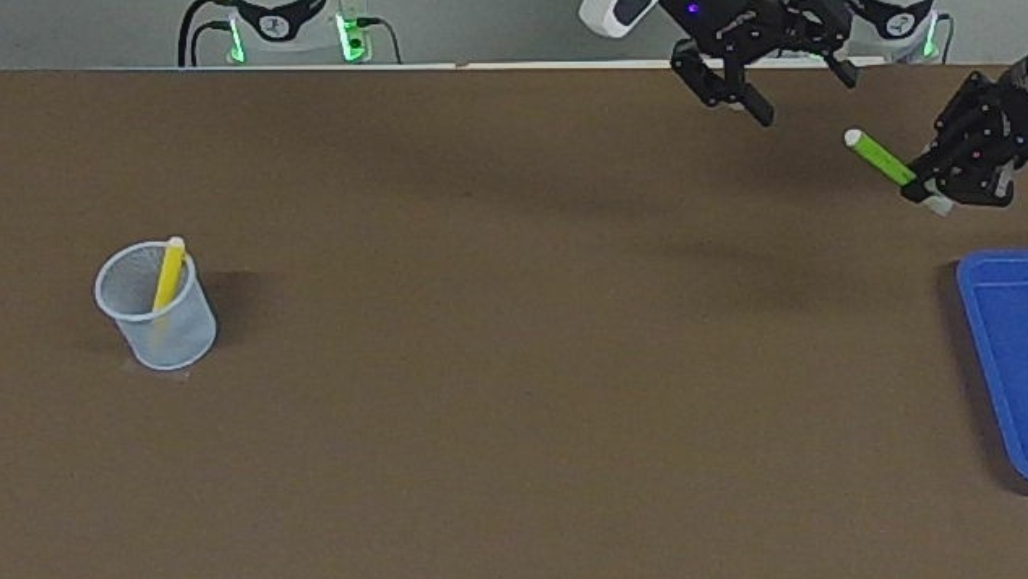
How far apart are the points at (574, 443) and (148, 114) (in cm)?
65.9
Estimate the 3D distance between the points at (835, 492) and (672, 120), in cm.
48.4
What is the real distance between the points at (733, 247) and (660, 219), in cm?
8.7
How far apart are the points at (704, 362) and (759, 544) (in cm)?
19.0
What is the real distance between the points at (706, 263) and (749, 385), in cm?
15.0
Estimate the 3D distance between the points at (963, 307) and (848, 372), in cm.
14.3
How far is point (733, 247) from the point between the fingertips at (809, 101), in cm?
27.3
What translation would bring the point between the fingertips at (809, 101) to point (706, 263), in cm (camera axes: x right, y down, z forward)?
-6.2, 13.8, 23.1
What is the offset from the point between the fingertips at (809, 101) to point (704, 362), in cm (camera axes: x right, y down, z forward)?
-7.2, 23.8, 16.0
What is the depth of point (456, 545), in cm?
88.9
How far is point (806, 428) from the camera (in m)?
0.962
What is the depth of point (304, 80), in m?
1.220
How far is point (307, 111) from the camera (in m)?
1.196
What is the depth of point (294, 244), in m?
1.076
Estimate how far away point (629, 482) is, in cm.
92.6
